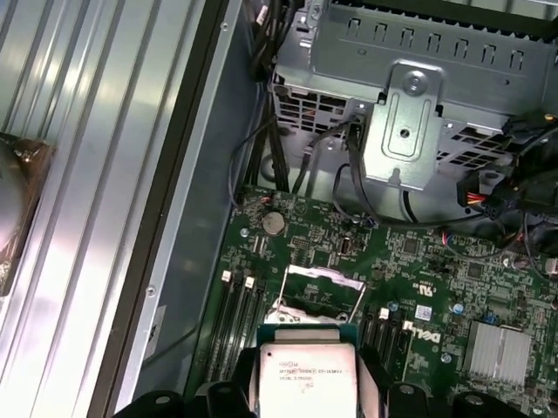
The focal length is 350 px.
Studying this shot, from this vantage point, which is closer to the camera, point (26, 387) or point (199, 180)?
point (199, 180)

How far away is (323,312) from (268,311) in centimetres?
4.9

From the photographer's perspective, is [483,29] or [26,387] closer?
[483,29]

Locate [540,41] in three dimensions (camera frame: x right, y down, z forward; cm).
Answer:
(18.1, -11.9, 23.5)

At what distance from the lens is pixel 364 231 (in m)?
0.31

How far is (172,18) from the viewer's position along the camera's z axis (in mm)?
367

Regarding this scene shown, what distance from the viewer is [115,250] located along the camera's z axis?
347mm

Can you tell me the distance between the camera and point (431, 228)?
0.30 m

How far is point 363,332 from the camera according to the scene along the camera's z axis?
29.4 cm

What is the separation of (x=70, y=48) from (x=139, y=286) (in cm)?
33.6

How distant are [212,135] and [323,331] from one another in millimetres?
134

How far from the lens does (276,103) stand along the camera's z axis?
280 millimetres

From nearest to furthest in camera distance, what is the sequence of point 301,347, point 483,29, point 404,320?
point 301,347 < point 483,29 < point 404,320

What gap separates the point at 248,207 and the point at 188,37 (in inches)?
7.92

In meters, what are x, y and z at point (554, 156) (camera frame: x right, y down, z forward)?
(0.186, -0.039, 0.230)

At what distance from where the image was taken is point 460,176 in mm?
324

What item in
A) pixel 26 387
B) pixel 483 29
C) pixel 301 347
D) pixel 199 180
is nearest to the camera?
pixel 301 347

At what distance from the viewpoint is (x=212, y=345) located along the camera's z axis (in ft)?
0.99

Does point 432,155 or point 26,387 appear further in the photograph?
point 26,387

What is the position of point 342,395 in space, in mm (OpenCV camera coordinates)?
(28, 78, 148)

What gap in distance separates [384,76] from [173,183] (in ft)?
0.54

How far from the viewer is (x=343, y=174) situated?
0.33 metres
